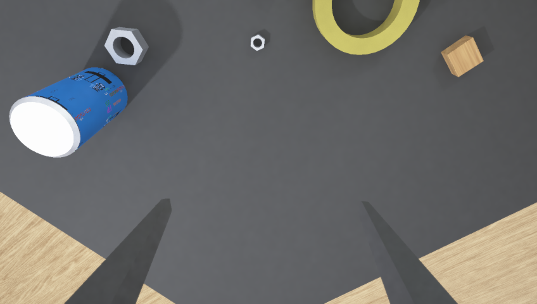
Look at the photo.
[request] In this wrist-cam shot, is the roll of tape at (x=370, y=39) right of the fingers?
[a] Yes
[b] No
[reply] [a] Yes
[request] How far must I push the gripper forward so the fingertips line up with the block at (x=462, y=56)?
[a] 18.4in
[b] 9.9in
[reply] [b] 9.9in
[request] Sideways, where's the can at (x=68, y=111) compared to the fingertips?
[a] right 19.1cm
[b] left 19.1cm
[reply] [b] left 19.1cm
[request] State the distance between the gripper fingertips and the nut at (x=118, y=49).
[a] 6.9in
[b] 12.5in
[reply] [b] 12.5in
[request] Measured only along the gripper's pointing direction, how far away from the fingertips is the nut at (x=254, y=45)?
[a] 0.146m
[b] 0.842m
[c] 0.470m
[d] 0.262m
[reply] [d] 0.262m
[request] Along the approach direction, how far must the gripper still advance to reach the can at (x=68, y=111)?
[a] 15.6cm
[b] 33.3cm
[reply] [a] 15.6cm
